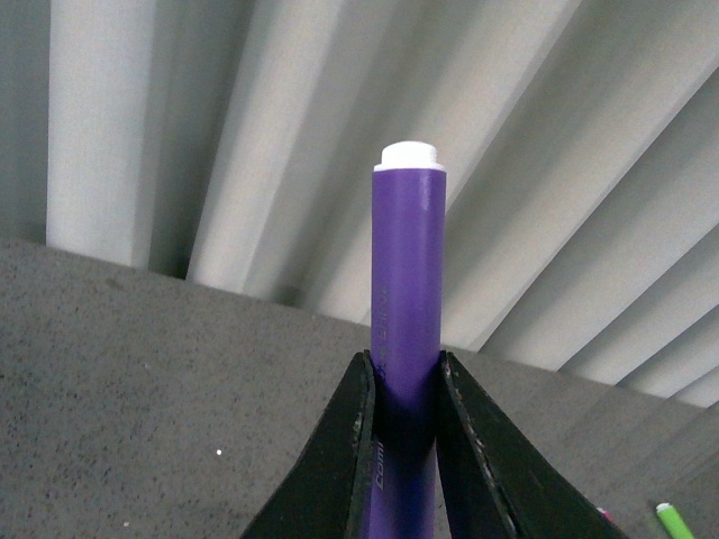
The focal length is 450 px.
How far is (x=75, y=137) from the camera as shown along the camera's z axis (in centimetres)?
31.9

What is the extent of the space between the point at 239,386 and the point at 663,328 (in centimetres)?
49.4

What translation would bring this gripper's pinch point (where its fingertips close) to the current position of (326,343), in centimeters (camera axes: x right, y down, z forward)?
(-4.1, 4.2, 32.4)

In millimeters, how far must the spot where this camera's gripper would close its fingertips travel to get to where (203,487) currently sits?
229

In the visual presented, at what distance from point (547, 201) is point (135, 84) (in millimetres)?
348

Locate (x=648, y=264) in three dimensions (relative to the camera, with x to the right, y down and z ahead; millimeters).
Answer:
(298, -12, 459)

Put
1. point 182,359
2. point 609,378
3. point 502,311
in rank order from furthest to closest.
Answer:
point 609,378
point 502,311
point 182,359

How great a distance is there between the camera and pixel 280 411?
0.342m

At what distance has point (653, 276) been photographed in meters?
0.465

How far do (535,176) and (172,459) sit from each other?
37.3cm

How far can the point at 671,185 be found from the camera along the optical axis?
41.6 cm

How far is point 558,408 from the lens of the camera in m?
0.511

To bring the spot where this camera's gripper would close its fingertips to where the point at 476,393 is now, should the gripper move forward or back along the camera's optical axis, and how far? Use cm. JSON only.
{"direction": "back", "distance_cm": 1.7}

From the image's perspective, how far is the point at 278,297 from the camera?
46.2 cm

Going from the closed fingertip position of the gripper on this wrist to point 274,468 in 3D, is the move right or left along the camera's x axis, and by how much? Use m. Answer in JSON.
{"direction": "left", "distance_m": 0.067}

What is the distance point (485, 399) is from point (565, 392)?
52.5 cm

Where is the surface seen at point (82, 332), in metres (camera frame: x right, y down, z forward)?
(-0.200, 0.041, 0.321)

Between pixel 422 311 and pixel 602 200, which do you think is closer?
pixel 422 311

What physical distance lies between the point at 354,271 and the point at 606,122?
25.2cm

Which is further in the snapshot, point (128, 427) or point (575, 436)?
point (575, 436)

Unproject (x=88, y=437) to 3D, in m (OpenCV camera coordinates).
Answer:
(-0.164, 0.097, 0.268)

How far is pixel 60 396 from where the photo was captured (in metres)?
0.279

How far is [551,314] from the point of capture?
1.692ft

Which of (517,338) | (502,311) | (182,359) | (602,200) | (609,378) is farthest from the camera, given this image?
(609,378)

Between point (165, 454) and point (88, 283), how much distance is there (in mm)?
163

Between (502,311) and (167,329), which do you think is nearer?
(167,329)

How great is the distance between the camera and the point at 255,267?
40.8 cm
